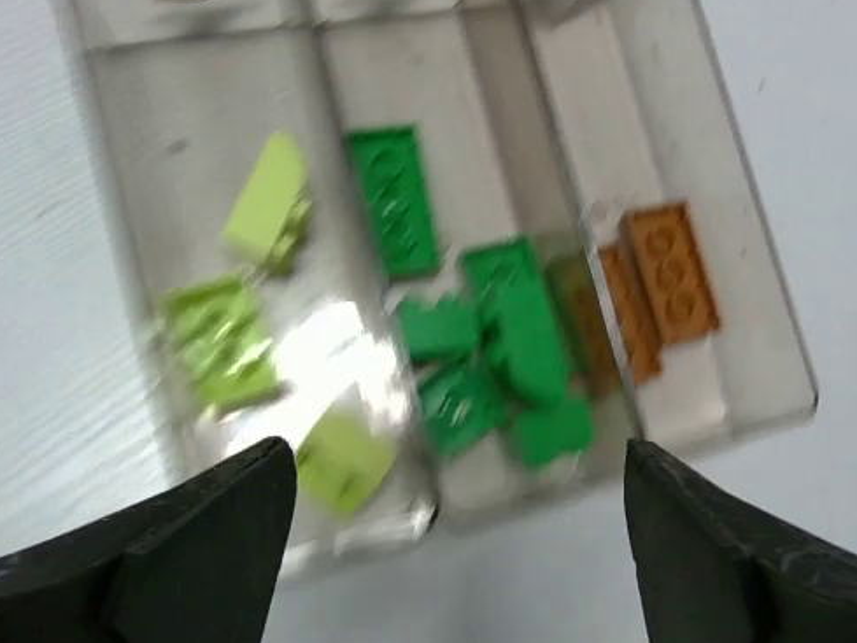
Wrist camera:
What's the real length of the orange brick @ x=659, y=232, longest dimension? 6.3 centimetres
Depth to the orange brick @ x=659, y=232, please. 31.8 centimetres
